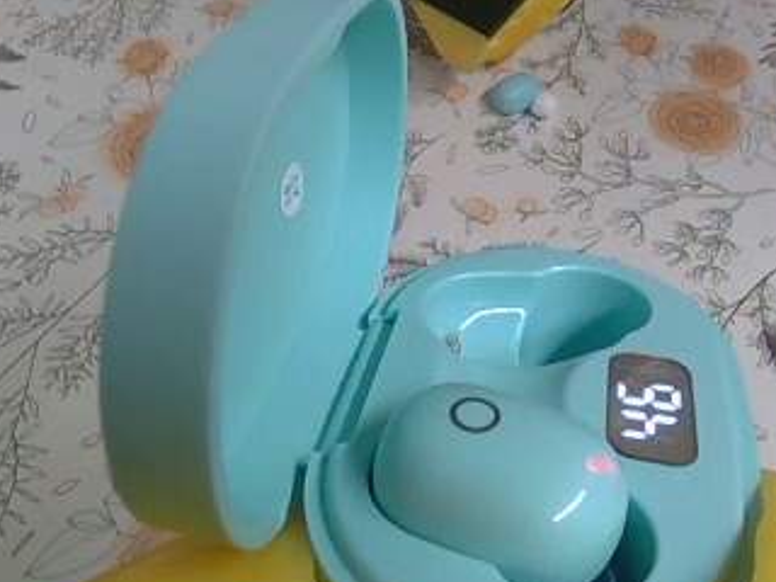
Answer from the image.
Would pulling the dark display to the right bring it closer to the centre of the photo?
No
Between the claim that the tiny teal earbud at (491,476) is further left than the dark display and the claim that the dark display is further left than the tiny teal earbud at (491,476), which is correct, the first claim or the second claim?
The first claim
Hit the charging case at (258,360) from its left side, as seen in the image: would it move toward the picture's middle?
Yes
